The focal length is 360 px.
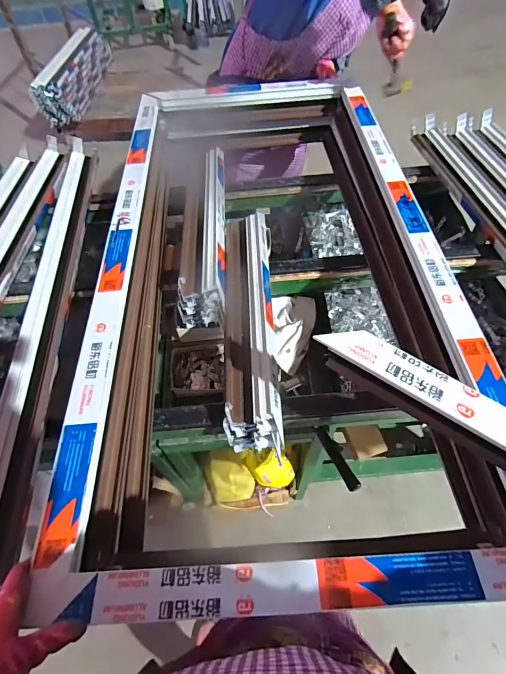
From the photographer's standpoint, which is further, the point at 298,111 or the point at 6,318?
the point at 298,111

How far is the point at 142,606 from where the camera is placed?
0.354 m

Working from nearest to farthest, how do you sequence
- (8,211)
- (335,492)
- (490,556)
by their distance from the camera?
(490,556), (8,211), (335,492)

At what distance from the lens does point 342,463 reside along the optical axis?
0.677 m

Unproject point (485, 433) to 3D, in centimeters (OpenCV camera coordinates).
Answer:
(22.3, 9.3, 34.8)

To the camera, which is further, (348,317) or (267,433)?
(348,317)

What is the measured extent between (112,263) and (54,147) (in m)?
0.698

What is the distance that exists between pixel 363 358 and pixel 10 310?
945 millimetres

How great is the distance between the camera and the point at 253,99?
1.040 metres

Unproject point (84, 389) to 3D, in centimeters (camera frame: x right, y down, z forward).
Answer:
(-22.7, 7.2, 48.8)

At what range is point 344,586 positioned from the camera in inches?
13.94

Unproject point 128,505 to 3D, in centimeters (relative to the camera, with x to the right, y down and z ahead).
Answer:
(-18.0, 24.4, 52.3)

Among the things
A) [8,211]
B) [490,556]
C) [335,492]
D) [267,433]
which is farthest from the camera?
[335,492]

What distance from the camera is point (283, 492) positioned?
1110 millimetres

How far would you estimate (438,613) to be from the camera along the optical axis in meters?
1.119

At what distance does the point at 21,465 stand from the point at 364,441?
0.971m

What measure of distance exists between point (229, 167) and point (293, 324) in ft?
2.232

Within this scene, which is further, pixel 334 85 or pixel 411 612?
pixel 411 612

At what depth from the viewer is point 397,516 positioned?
1.395 m

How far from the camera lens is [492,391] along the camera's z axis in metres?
0.465

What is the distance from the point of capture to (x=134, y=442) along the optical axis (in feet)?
1.912

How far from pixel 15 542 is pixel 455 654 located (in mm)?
1240

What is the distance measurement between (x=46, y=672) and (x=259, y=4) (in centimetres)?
192.9
